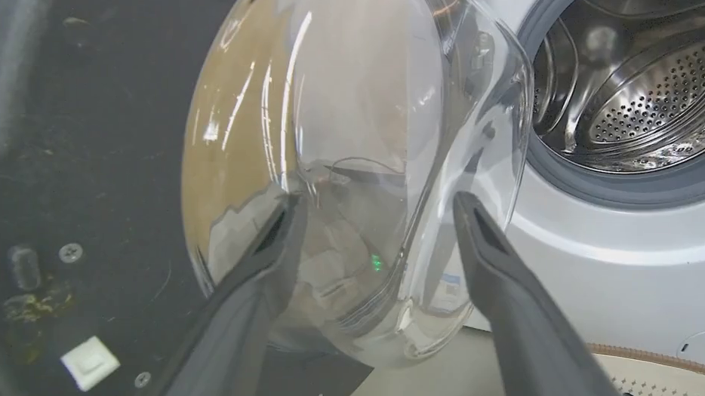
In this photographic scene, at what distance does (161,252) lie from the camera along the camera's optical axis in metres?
0.18

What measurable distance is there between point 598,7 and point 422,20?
26.57 inches

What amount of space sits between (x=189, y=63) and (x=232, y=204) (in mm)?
67

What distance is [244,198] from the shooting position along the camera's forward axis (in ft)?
0.62

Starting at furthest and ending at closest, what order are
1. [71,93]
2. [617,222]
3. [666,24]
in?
[666,24], [617,222], [71,93]

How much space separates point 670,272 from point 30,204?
2.146 ft

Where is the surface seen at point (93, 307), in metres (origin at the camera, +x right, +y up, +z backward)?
(-0.107, -0.045, -0.161)

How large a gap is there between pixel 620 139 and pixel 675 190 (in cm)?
37.3

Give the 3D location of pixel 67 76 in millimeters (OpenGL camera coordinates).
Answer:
(-101, 43, -135)

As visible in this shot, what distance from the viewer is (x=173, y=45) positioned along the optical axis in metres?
0.16

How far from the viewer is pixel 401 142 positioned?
0.20 m

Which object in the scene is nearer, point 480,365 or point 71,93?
point 71,93

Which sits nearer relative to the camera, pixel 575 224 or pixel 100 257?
pixel 100 257

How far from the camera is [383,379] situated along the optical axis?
0.64m

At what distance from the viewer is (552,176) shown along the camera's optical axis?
493 mm

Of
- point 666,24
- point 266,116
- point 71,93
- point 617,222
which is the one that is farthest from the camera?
point 666,24

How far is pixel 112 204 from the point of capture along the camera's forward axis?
0.16 meters

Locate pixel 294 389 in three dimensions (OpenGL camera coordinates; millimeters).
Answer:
(-43, -143, -284)

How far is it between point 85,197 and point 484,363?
0.66m

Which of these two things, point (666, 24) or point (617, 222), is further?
point (666, 24)

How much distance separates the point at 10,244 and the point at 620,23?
900mm

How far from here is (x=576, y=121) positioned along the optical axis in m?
0.77

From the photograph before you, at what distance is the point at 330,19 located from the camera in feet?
0.62
